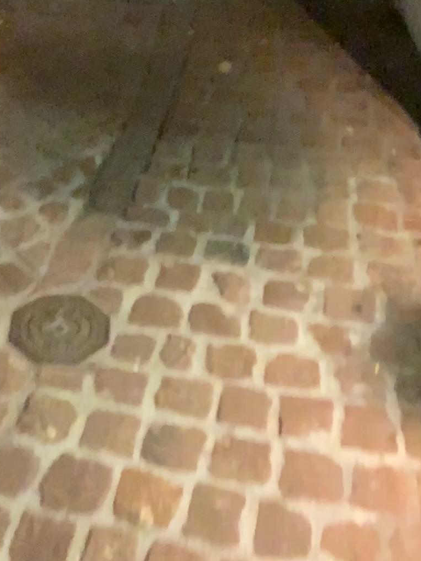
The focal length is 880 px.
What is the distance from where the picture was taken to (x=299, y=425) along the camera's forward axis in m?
1.58

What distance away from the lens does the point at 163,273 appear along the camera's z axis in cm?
187

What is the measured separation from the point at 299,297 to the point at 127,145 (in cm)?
68

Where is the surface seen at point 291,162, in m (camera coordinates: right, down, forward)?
(0.21, -0.30, 2.24)

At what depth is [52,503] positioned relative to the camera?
55.4 inches

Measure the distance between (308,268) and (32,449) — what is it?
73 cm

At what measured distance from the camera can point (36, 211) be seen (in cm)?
198

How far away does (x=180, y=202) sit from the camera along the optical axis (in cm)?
207

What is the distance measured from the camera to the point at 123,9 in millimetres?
2866

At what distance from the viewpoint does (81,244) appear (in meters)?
1.92

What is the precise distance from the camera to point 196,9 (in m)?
2.94

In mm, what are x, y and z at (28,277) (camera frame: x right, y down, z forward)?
(-378, -7, 1812)

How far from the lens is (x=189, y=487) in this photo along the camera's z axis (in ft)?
4.77

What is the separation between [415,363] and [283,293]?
30cm

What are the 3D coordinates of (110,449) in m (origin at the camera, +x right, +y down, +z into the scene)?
(-0.17, 0.28, 1.50)

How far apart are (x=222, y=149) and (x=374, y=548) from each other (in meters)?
1.16
